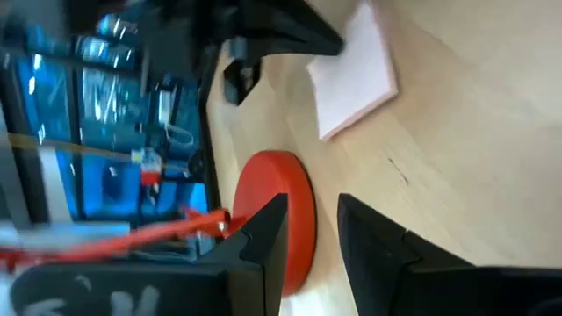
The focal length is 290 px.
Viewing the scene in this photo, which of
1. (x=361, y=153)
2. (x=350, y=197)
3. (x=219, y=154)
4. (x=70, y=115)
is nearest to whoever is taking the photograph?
(x=350, y=197)

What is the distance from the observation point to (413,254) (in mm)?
62

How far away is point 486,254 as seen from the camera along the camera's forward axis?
0.127 meters

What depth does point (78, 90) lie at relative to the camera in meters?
2.993

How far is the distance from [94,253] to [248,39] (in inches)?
10.77

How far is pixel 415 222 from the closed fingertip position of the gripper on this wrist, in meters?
0.084

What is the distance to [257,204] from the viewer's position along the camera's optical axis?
0.940 ft

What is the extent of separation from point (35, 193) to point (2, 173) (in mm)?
440

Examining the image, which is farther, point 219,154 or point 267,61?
point 219,154

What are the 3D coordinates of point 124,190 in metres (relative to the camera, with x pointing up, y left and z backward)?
(-0.405, 2.145, -3.804)

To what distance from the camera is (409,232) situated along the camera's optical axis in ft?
0.240

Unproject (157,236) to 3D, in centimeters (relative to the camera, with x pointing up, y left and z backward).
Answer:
(-7.3, 12.1, -27.3)

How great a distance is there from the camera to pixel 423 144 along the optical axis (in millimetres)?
163

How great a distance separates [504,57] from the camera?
0.429ft

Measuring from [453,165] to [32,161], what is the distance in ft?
14.817

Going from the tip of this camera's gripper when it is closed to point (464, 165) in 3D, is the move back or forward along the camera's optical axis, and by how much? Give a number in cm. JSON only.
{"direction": "forward", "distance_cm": 3.1}

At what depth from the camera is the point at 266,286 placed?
6.5cm

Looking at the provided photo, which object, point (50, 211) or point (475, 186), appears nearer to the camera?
point (475, 186)

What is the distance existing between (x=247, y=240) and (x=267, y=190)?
203mm

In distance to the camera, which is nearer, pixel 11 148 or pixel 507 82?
pixel 507 82

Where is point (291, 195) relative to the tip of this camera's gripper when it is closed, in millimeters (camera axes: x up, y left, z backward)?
(-10, 3, -133)

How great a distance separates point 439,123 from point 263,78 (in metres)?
0.280

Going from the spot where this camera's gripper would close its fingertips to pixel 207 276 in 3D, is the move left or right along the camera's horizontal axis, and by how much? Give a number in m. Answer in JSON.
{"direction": "left", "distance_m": 0.019}

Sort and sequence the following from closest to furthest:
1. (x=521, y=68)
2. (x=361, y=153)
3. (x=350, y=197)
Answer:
(x=350, y=197), (x=521, y=68), (x=361, y=153)

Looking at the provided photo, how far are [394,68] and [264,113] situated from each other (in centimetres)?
21.1

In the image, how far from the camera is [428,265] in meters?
0.057

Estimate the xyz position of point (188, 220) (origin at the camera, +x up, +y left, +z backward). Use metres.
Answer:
(-0.057, 0.090, -0.270)
